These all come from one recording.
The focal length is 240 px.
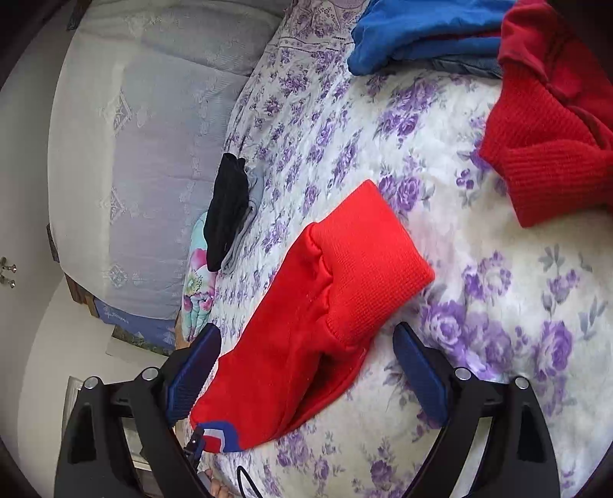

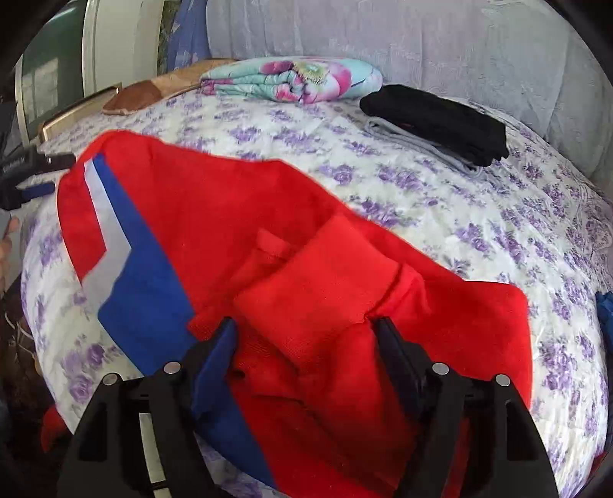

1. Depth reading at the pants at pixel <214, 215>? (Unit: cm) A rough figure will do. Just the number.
16
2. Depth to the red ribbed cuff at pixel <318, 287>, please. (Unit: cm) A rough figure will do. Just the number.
11
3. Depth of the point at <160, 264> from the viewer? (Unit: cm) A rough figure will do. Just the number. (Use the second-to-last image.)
107
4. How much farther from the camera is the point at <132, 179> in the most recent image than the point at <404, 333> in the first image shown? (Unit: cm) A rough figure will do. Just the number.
8
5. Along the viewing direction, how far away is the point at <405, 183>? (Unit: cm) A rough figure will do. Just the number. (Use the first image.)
12
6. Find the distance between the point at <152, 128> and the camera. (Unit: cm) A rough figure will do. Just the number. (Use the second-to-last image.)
64
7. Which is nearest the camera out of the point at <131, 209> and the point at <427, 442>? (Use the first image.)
point at <427, 442>
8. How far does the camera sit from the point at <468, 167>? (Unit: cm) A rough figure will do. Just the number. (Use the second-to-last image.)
9
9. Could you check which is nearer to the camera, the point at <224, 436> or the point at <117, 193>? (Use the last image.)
point at <224, 436>
